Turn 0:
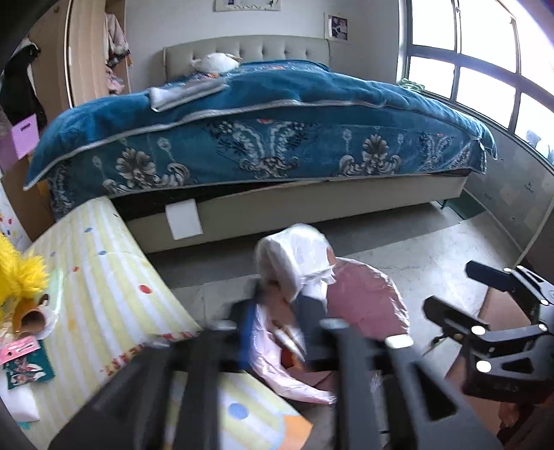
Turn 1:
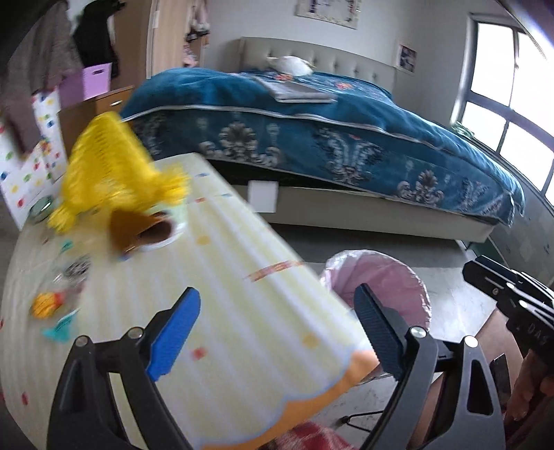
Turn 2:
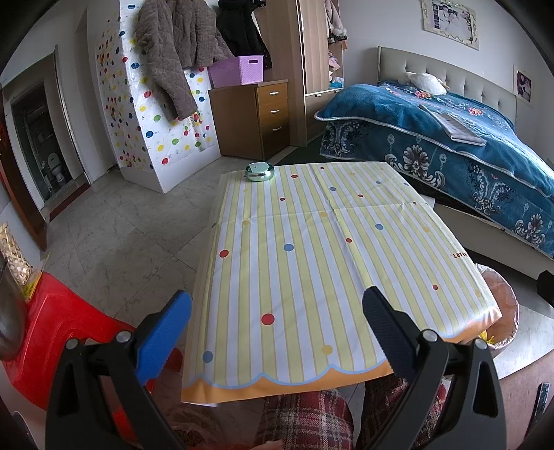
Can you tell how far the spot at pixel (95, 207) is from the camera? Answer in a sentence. The distance between the lens and the spot at pixel (95, 207) is 1395 mm.
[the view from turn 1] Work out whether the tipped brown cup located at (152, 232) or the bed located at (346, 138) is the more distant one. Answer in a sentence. Out of the tipped brown cup located at (152, 232) and the bed located at (346, 138), the one further from the camera is the bed.
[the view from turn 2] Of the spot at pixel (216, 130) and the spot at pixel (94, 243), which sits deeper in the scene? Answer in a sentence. Of the two, the spot at pixel (216, 130) and the spot at pixel (94, 243), the farther is the spot at pixel (216, 130).
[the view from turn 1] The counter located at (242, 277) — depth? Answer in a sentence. Measured from the camera, the counter located at (242, 277) is 202 mm away.
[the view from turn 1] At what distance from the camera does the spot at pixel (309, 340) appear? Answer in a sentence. From where the picture was taken, the spot at pixel (309, 340) is about 160 mm away.
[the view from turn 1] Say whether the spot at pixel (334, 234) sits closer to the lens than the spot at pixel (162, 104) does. nope
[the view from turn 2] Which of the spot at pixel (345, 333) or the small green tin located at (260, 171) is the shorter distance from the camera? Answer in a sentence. Of the spot at pixel (345, 333) and the small green tin located at (260, 171), nearest the camera position is the spot at pixel (345, 333).
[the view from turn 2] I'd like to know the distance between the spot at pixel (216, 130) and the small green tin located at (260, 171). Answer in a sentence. distance from the spot at pixel (216, 130) to the small green tin located at (260, 171) is roughly 1343 mm
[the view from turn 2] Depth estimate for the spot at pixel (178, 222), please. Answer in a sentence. Relative to the camera, the spot at pixel (178, 222) sits at a depth of 1103 mm.
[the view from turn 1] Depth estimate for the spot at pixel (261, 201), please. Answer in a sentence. The spot at pixel (261, 201) lies at roughly 630 mm from the camera.
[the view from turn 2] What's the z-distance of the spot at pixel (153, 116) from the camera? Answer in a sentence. The camera's distance to the spot at pixel (153, 116) comes out to 1030 mm.
